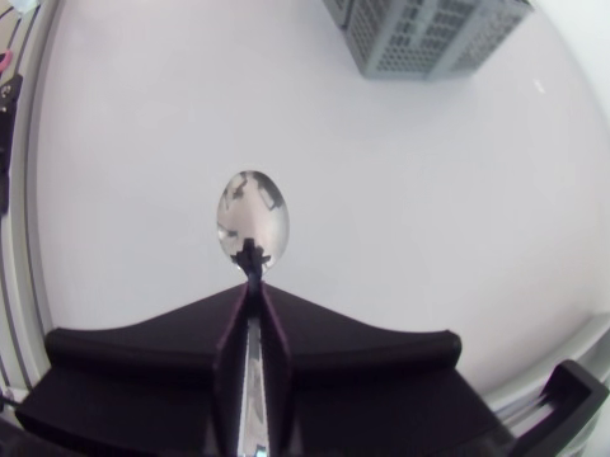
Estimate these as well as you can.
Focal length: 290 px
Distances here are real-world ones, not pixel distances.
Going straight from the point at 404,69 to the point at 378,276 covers 6.7 inches.
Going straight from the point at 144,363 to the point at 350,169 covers 7.9 inches.
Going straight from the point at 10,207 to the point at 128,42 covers 8.3 inches.
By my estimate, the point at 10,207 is 6.5 inches from the camera.
